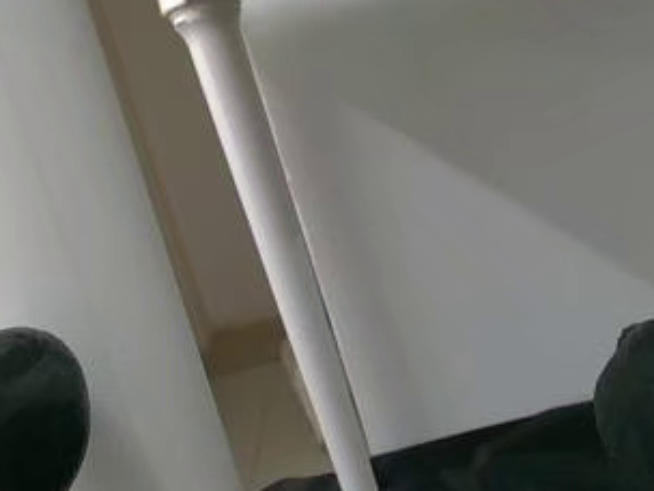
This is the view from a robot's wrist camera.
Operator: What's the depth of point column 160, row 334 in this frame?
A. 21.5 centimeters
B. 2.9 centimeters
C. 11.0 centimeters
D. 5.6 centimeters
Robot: C
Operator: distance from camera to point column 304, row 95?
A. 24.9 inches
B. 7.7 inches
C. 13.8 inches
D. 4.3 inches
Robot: A
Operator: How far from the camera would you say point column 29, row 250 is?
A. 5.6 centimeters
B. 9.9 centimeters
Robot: B
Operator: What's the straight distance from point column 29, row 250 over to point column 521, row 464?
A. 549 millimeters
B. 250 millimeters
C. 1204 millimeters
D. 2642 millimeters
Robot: A
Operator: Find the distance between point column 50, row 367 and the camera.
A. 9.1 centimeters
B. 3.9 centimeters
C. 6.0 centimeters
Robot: A
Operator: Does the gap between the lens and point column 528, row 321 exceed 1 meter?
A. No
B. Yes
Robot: A
